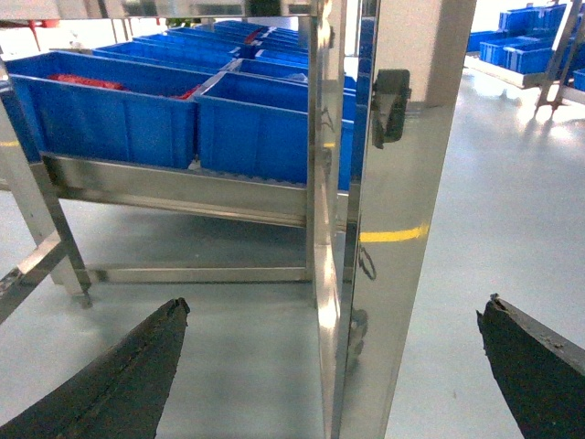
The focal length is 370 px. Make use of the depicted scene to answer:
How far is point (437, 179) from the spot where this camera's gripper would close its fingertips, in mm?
108

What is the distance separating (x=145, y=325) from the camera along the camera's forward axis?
0.089m

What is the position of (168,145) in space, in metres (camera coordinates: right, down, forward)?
(-0.300, -0.192, 0.852)

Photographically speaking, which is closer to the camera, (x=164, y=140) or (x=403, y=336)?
(x=403, y=336)

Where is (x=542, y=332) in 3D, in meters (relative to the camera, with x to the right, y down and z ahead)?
(0.055, 0.023, 0.081)

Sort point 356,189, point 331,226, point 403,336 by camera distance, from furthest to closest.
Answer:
point 331,226 → point 403,336 → point 356,189

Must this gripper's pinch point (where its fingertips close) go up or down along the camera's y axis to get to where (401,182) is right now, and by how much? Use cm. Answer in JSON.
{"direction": "up", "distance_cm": 4.6}

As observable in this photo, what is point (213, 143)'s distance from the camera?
0.852 metres

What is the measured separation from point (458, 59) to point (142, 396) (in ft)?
0.546

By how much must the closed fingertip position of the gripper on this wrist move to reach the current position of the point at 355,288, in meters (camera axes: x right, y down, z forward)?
(0.025, 0.013, 0.117)

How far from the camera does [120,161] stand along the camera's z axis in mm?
851

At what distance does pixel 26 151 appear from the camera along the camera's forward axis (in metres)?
0.696

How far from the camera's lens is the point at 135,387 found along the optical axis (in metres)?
0.079

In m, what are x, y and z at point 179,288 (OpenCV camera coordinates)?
(-0.309, 0.158, 0.962)

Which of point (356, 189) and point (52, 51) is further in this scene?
point (52, 51)

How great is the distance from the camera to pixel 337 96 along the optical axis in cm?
68.6

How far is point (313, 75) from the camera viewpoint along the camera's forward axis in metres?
0.721

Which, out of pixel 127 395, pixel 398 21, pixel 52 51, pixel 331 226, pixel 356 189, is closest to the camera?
pixel 127 395

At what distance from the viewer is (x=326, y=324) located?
2.032 feet

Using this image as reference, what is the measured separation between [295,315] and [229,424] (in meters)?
0.292

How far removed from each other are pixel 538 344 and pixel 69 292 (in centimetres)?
98.2

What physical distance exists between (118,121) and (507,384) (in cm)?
90.1

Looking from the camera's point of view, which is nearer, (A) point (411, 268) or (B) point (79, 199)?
(A) point (411, 268)

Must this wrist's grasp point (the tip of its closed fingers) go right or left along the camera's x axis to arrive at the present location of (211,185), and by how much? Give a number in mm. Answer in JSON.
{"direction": "left", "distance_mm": 208}

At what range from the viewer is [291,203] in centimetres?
87.4

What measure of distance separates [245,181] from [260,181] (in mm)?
38
